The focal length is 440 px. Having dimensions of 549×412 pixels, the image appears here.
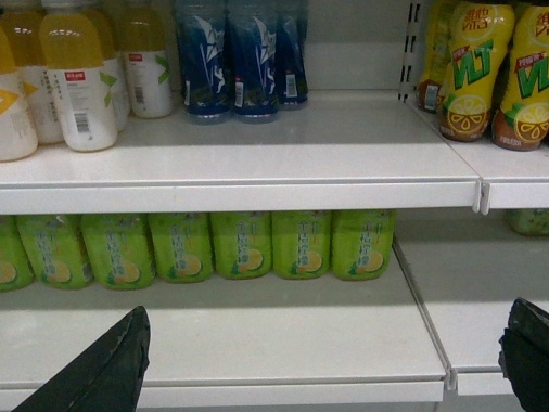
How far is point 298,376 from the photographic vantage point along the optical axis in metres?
0.586

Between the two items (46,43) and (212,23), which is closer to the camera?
(46,43)

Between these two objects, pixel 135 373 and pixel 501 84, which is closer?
pixel 135 373

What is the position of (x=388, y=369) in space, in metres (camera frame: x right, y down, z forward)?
(0.159, 0.228, 0.592)

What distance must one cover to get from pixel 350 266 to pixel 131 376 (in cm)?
66.9

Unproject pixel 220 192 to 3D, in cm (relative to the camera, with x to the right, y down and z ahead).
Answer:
(-6.0, -1.5, 49.3)

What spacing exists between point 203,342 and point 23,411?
0.599 metres

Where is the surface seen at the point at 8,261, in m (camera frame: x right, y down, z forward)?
(-0.437, 0.092, 0.717)

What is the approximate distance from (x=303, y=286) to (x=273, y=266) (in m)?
0.065

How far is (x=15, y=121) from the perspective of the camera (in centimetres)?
53.5

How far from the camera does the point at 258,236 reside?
2.362 ft

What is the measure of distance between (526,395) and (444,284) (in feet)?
2.304

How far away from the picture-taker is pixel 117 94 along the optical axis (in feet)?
1.967

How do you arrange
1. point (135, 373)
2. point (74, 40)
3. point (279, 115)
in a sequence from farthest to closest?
1. point (279, 115)
2. point (74, 40)
3. point (135, 373)

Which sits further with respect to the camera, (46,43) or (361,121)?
(361,121)

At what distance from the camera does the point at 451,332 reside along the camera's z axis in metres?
0.641

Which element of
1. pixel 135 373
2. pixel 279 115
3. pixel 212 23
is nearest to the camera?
pixel 135 373

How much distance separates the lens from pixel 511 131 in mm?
566

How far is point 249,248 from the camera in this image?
28.59 inches

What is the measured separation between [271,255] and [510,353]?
2.171ft

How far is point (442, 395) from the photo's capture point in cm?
58.7

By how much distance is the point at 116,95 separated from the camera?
595 mm

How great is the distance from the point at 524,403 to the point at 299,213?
1.962 ft
